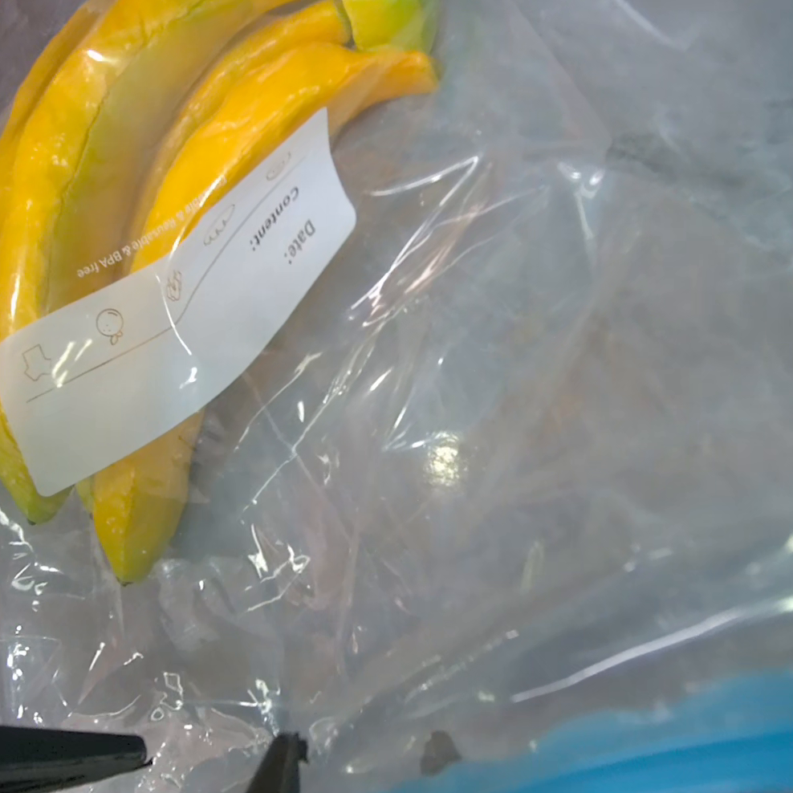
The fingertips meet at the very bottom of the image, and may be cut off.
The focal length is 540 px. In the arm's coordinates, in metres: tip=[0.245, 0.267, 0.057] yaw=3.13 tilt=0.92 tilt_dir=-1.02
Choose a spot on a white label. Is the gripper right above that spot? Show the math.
White label: at (183, 319)
Going straight down, the gripper lands at: (471, 723)
Error right in the picture ≈ -0.066 m
Error up in the picture ≈ 0.101 m
Picture right, in the arm's axes = (cos(yaw), sin(yaw)) = (cos(3.13), sin(3.13)) = (-1.000, 0.012)
Picture up, in the arm's axes = (-sin(yaw), cos(yaw)) = (-0.012, -1.000)
Move = error right × picture right + error up × picture up = -0.066 × (-1.000, 0.012) + 0.101 × (-0.012, -1.000) = (0.065, -0.102) m
Target = tip + move = (0.245, 0.267) + (0.065, -0.102) = (0.310, 0.165) m
Length of the move = √(0.065² + (-0.102)²) = 0.121 m
Lined up (within 0.02 m)? 0.121 ≥ 0.02, so no
